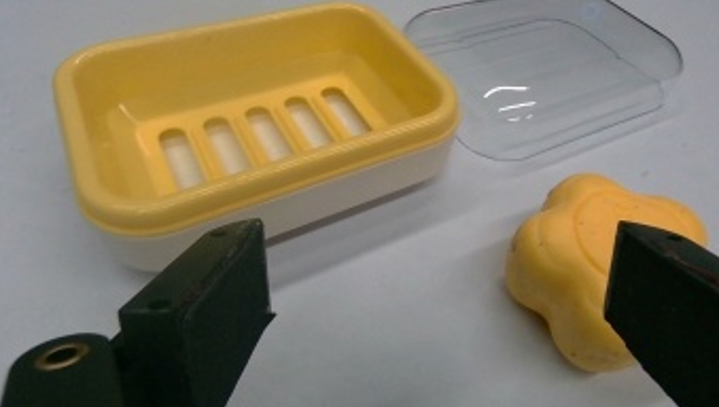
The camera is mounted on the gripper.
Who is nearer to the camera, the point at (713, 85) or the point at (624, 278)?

the point at (624, 278)

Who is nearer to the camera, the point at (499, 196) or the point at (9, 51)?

the point at (499, 196)

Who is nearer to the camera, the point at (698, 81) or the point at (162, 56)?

the point at (162, 56)

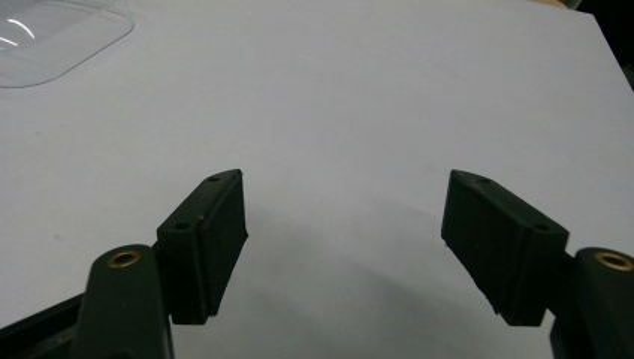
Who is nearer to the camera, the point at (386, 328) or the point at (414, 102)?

the point at (386, 328)

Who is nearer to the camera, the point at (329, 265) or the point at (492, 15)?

the point at (329, 265)

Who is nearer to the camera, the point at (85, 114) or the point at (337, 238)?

the point at (337, 238)

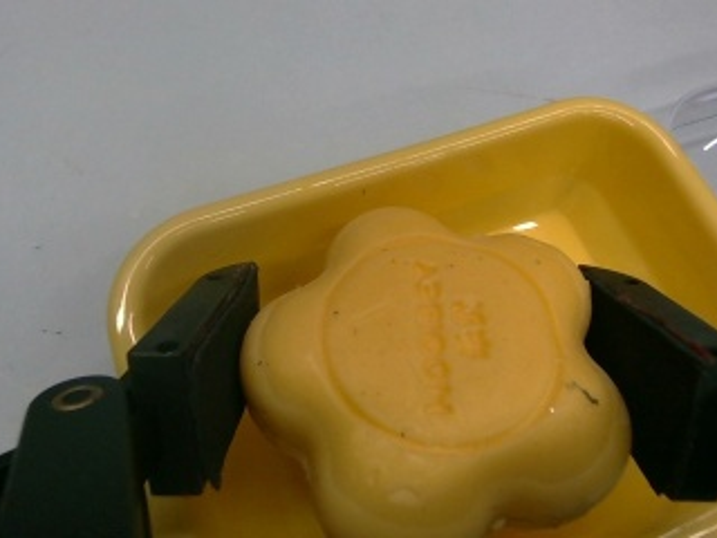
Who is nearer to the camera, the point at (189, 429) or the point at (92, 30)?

the point at (189, 429)

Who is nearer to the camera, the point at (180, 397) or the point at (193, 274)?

the point at (180, 397)

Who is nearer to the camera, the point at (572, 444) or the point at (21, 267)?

the point at (572, 444)

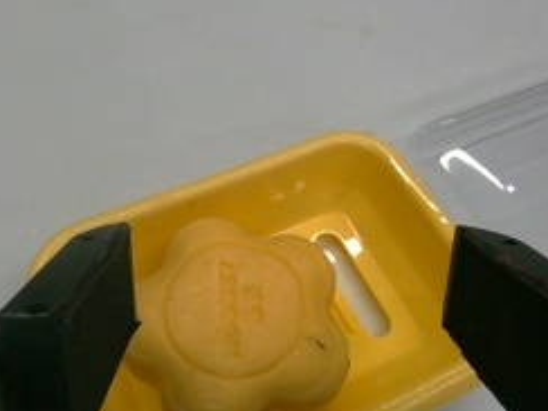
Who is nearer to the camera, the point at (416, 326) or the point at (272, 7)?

the point at (416, 326)

